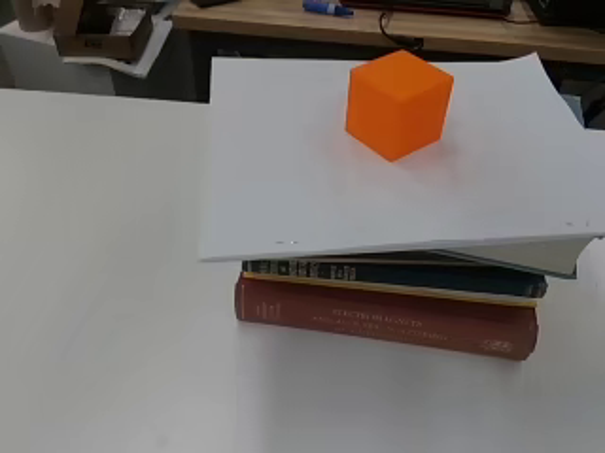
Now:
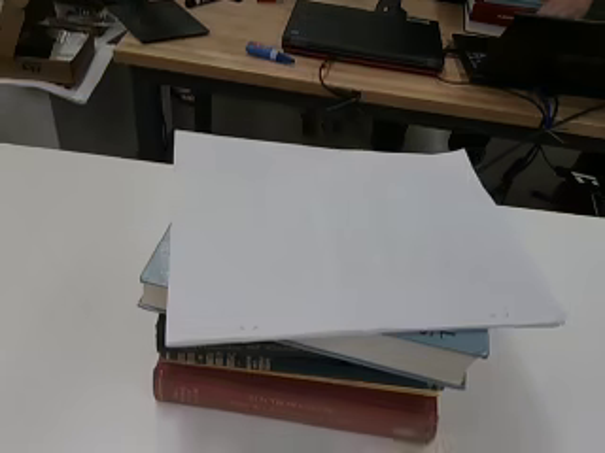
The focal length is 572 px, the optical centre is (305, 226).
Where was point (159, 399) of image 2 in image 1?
[241, 317]
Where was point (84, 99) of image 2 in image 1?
[144, 72]
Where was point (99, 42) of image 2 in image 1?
[156, 18]
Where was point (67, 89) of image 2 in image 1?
[127, 64]
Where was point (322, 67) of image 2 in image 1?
[382, 16]
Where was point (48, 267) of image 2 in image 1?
[124, 202]
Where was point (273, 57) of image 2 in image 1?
[330, 11]
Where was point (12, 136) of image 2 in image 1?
hidden
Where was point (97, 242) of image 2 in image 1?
[169, 178]
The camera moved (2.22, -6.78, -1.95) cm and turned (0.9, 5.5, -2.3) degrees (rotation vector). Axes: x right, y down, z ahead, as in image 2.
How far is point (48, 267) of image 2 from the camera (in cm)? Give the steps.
Match in image 1: (124, 202)
Lens distortion: small
Without the rotation = (124, 202) rotated by (-0.9, -5.5, 2.3) degrees = (63, 202)
Shift in y = 202 - 267 = -65 px
Pixels from centre = 202 - 226 = -24 px
Depth = (focal length * move down - pixels from centre * move ahead) / shift = (572 * (-6.78) - (-24) * (-1.95)) / (-65) = (-3878.16 - 46.8) / (-65) = -3924.96 / (-65) = 60.4 cm
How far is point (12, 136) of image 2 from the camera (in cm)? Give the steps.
Match in image 1: hidden, so can't triangulate
Estimated depth ≈ 160.1 cm
